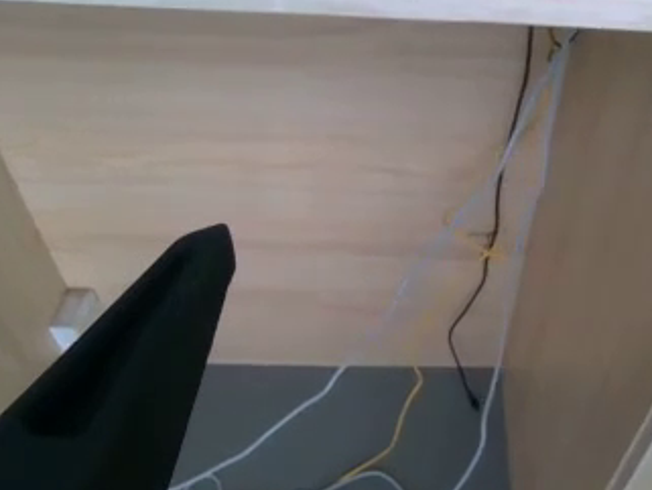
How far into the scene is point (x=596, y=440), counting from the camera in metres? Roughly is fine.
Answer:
approximately 0.60 m
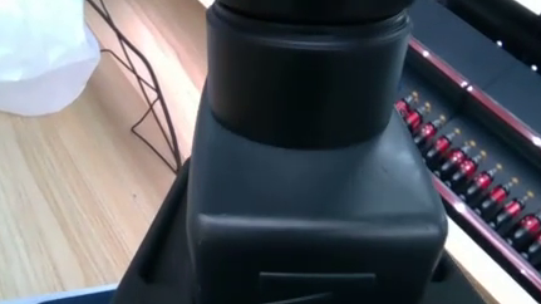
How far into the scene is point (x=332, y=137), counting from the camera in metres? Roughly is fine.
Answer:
approximately 0.06 m
